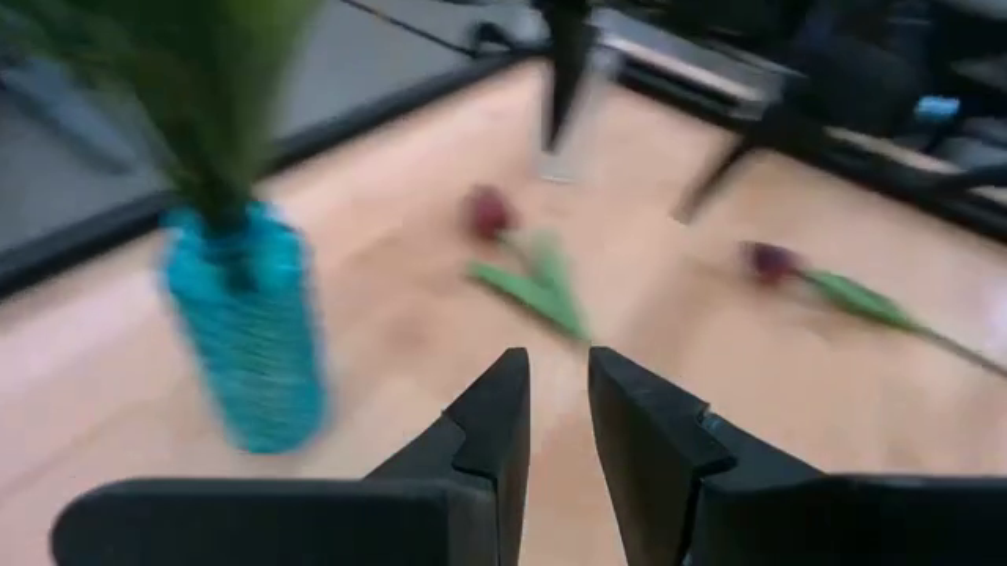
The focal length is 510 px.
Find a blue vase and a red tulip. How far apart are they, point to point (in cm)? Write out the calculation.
Blue vase: at (236, 275), depth ≈ 19.0 cm
Red tulip: at (488, 214), depth ≈ 40.0 cm
Difference across the image ≈ 10.1 cm
Depth difference = 40.0 - 19.0 = 21.0 cm
Straight-line distance = sqrt(difference across the image^2 + depth difference^2) = sqrt(10.1^2 + 21.0^2) = 23.3 cm
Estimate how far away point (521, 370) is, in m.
0.092
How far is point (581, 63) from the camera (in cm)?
26.6
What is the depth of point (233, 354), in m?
0.208
